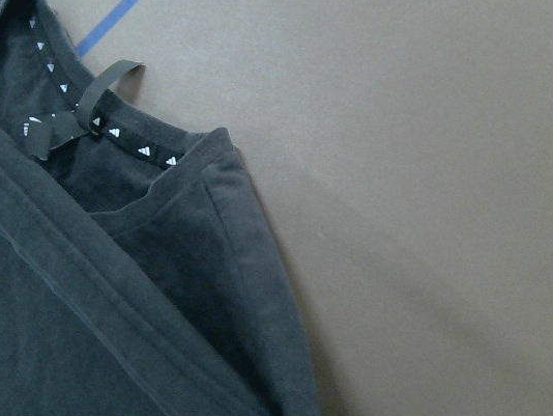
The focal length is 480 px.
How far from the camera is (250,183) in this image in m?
0.237

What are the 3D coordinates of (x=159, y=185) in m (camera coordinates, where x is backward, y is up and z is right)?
(-0.232, 0.011, -0.057)

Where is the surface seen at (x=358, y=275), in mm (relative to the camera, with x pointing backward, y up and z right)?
(-214, -30, 36)

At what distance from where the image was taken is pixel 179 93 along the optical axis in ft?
0.869

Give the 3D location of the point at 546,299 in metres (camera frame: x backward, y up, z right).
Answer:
(-0.195, -0.036, 0.107)

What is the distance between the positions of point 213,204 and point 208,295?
0.134 feet

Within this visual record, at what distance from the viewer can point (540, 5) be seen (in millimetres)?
233

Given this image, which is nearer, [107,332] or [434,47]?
[107,332]

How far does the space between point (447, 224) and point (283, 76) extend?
0.369 feet

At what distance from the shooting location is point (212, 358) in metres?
0.186

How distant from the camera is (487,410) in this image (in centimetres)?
18.8

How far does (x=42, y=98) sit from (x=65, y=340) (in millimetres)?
145

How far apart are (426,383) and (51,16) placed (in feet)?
0.959

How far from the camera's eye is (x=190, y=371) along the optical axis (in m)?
0.184

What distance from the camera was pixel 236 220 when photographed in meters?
0.216

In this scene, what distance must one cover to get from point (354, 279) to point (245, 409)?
0.073 metres

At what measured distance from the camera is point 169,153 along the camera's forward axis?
24.3 cm

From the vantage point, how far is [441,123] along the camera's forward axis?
22.6 centimetres

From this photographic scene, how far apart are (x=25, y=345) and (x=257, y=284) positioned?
0.400 feet

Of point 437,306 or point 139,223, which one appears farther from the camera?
point 139,223

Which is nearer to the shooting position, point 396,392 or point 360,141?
point 396,392
